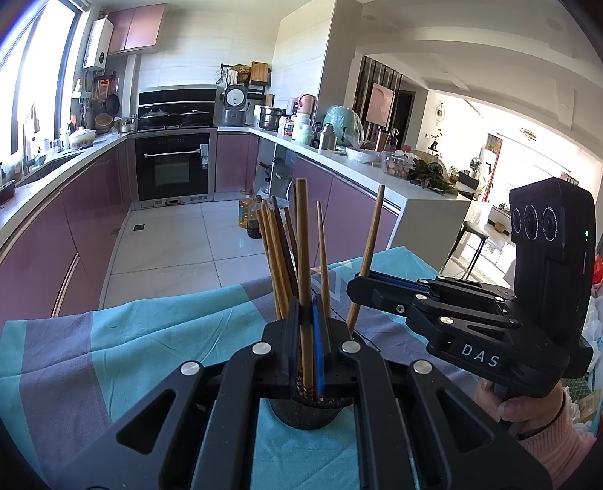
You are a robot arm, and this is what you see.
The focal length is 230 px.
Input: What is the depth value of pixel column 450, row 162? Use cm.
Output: Approx. 387.3 centimeters.
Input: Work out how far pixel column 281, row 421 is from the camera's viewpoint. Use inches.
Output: Approx. 8.0 inches.
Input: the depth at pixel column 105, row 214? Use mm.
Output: Approx. 1110 millimeters.
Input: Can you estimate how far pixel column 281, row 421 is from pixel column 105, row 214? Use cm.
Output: Approx. 162.9 centimeters.
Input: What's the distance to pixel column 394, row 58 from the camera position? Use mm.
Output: Approx. 2533 millimeters.
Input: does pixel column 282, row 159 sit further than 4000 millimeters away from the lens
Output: No.
